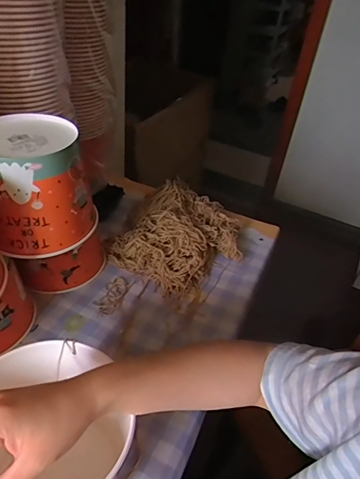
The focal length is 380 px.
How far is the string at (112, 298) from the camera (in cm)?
63.7
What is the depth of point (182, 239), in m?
0.689
